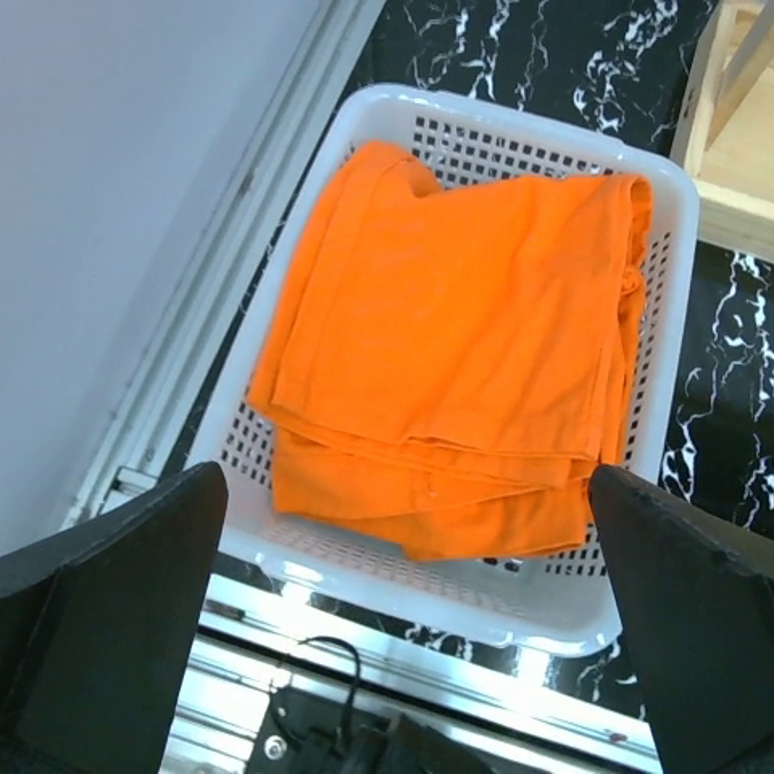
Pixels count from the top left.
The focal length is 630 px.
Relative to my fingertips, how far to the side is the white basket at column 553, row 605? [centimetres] right 8.2
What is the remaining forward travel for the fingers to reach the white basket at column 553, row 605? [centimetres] 6.8
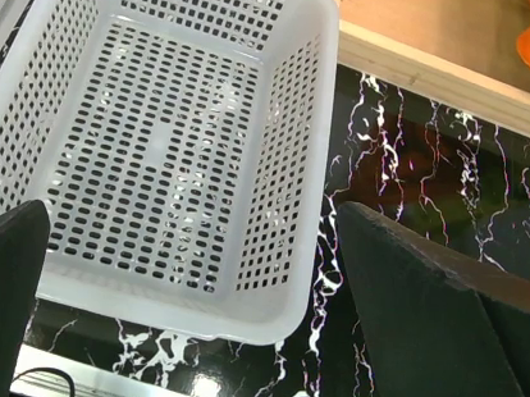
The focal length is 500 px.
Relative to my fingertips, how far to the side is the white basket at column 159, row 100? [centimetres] left 4.5
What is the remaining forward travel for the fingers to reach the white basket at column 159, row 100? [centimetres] 29.3
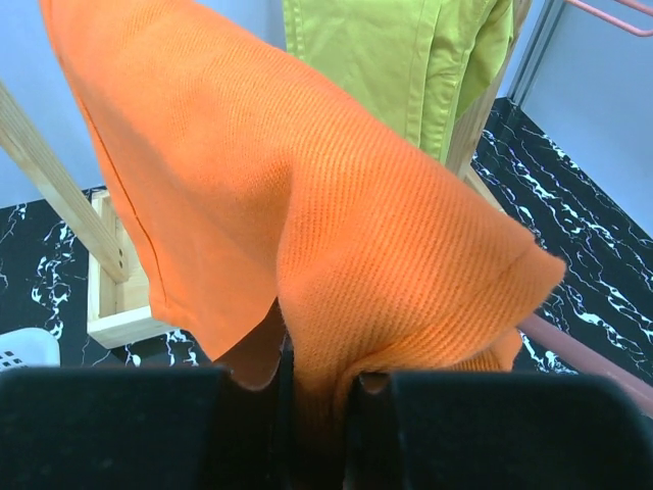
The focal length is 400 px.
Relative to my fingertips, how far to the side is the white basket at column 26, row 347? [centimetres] left 31.2
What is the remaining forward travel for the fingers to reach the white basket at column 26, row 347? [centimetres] 10.2
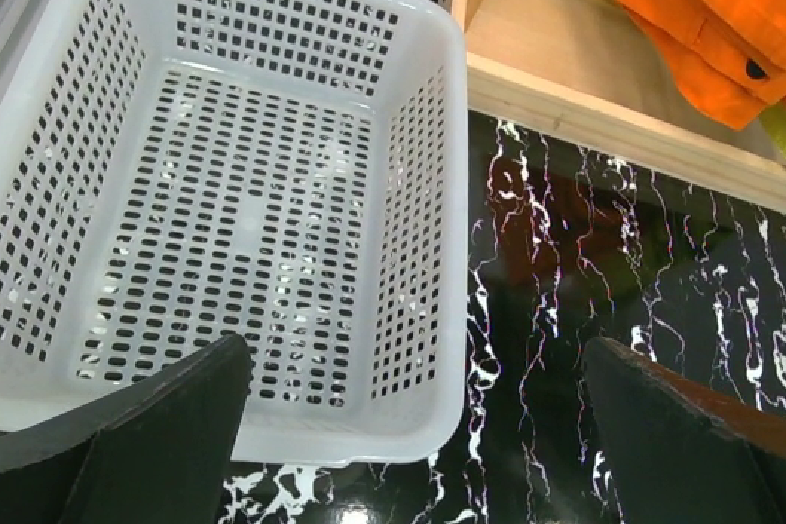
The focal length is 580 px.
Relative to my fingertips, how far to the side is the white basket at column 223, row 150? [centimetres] left 16.0
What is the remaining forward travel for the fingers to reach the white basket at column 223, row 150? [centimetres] 28.0
